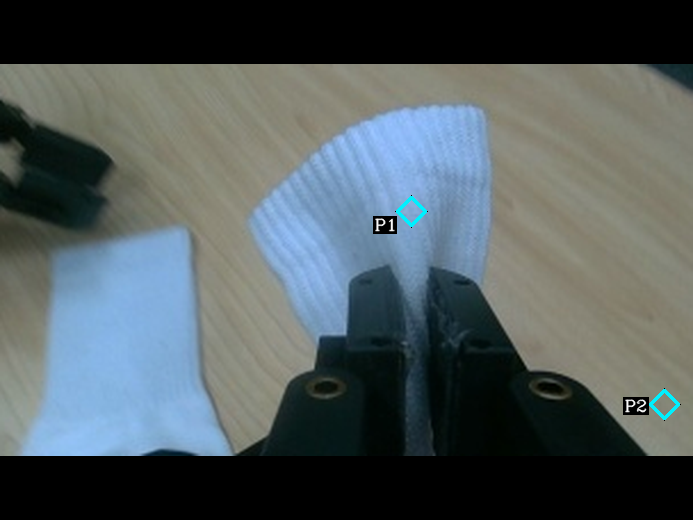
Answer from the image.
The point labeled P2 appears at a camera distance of 22.9 centimeters.
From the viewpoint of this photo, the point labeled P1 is 9.3 centimeters away.
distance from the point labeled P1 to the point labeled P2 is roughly 21.1 centimeters
